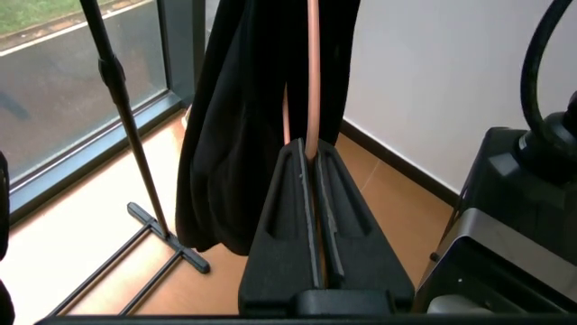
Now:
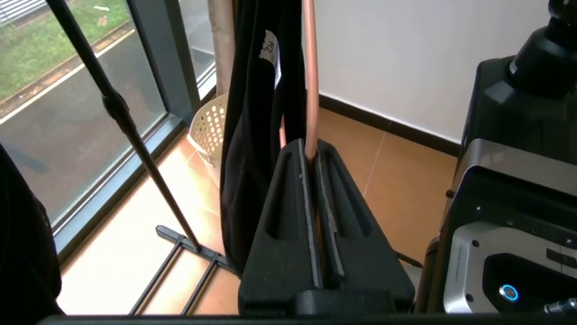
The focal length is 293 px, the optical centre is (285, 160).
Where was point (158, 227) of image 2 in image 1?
[130, 205]
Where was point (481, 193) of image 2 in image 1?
[466, 265]
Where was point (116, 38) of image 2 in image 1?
[135, 2]
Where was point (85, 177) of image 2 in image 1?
[66, 135]
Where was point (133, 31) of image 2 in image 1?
[153, 0]
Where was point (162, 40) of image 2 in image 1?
[180, 17]
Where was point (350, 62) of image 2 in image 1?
[360, 86]
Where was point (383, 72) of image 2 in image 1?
[390, 104]
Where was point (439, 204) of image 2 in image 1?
[413, 245]
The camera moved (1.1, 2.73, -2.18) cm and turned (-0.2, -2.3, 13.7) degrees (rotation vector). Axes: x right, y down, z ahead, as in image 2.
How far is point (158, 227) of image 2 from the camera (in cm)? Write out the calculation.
Match in image 1: (130, 205)
Lens distortion: small
With the camera's turn undone = (130, 205) rotated by (0.2, 2.3, -13.7) degrees = (159, 236)
Disparity in y = 236 - 227 = 9 px, too small to triangulate
Depth ≈ 121.1 cm
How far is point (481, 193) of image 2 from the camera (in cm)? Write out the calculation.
Match in image 1: (466, 265)
Lens distortion: small
With the camera's turn undone = (466, 265) rotated by (0.2, 2.3, -13.7) degrees = (503, 218)
Disparity in y = 218 - 193 = 25 px
Pixels from centre = 218 - 160 = 58 px
Depth = (focal length * move down - pixels from centre * move ahead) / disparity = (293 * 2.73 - 58 * (-2.18)) / 25 = (799.89 - (-126.44)) / 25 = 926.33 / 25 = 37.1 cm
